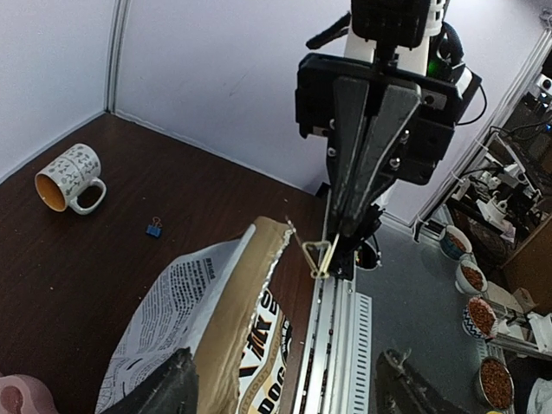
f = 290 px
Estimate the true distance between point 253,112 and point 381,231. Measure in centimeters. Approximately 46.4 cm.
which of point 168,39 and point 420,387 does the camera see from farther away Probably point 168,39.
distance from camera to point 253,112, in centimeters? 72.9 cm from the camera.
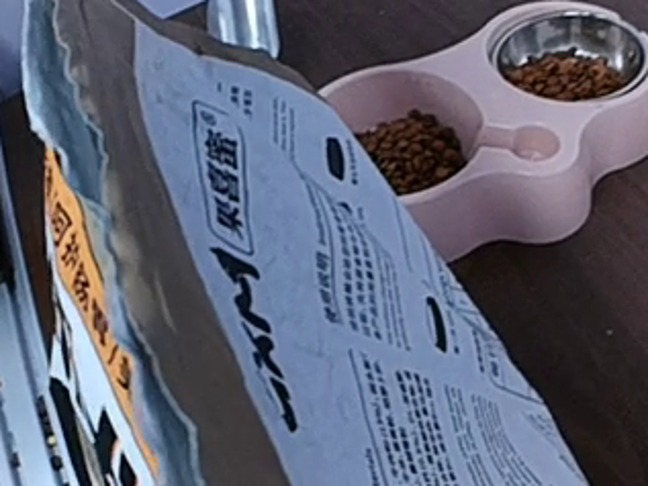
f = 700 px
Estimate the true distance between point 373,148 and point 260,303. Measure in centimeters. Approximately 34.8 cm.
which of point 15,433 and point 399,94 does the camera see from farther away Probably point 399,94.
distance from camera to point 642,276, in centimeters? 40.5 cm from the camera.
